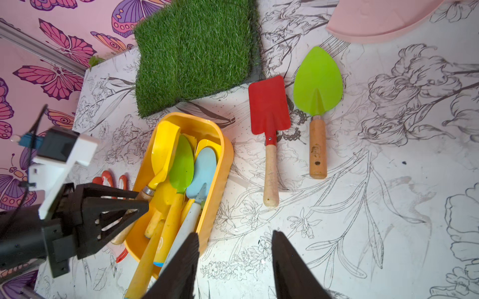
Q1. Determine the vector, in metres, from the camera's origin to the green trowel, with components along x forward, y right, z down.
A1. [0.270, 0.132, -0.095]

